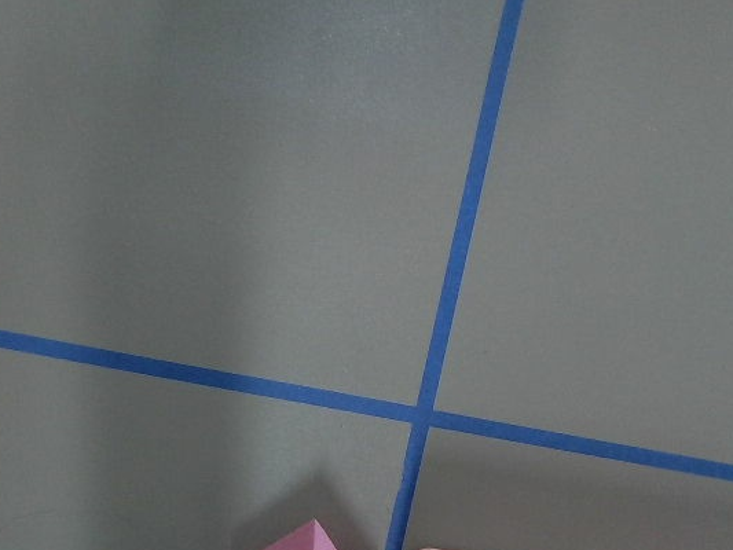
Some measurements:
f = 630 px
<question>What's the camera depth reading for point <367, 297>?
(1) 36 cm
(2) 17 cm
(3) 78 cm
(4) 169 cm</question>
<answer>1</answer>
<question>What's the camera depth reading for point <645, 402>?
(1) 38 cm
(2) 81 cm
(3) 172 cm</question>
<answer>1</answer>
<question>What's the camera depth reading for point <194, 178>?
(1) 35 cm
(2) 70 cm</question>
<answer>1</answer>
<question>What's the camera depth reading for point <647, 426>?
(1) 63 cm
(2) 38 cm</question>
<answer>2</answer>
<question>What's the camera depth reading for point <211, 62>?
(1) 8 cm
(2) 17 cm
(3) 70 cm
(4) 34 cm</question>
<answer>4</answer>
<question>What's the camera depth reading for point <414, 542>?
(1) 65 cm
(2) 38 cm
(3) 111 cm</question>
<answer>2</answer>
